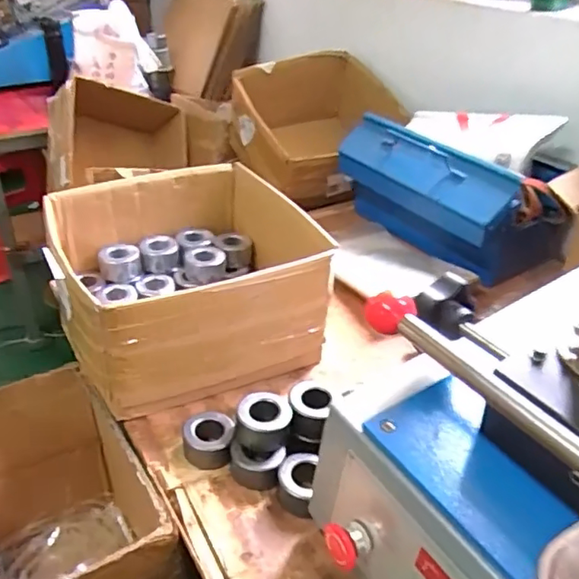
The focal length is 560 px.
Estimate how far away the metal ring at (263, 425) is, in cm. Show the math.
Endpoints: (263, 392), (263, 457)
Real size ~ 7.5 cm
Apparent size = 457 - 392 = 65 px
Distance = focal length * real size / apparent size = 560 * 7.5 / 65 = 64.6 cm
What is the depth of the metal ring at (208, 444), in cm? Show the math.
Endpoints: (208, 411), (208, 470)
Real size ~ 7.0 cm
Apparent size = 470 - 411 = 59 px
Distance = focal length * real size / apparent size = 560 * 7.0 / 59 = 66.4 cm
